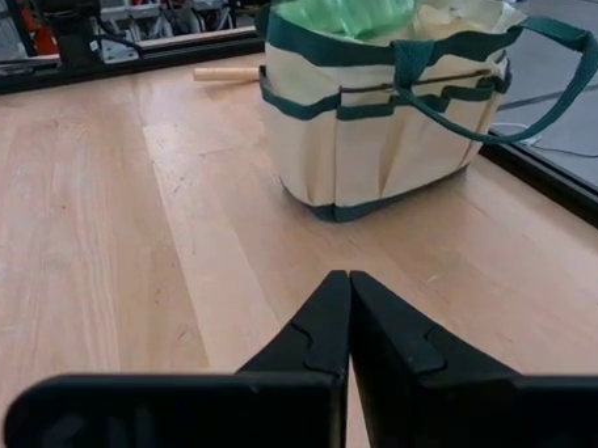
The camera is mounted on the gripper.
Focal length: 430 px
(1) Which way, and how far, should the hand shift sideways to be centered on the bag at pixel (382, 105)? Report lengths in millimetres. Positive means left.
Solution: -39
(2) Robot self-check: advance 100 millimetres in gripper direction; still short of the bag at pixel (382, 105)? Answer yes or no.
Solution: Yes.
(3) In the wrist cam, what up/down offset separates the end effector's pointing axis from the bag at pixel (382, 105)? Report lengths in millimetres. Use signs: + is up.
Solution: 26
